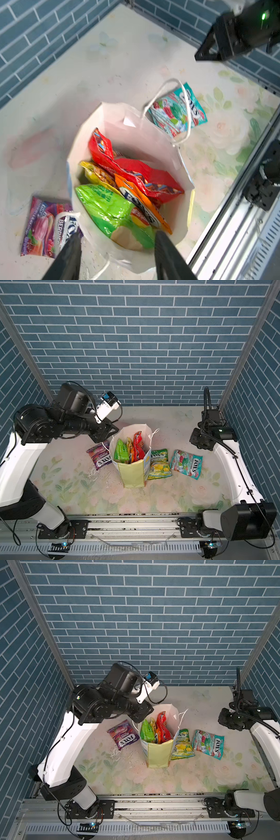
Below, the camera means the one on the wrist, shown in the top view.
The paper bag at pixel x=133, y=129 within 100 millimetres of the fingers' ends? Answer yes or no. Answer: No
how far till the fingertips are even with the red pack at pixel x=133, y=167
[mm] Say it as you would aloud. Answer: Two hundred sixteen millimetres
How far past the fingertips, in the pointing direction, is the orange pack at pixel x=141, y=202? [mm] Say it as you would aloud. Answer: One hundred seventy-seven millimetres
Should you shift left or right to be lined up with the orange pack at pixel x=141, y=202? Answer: Right
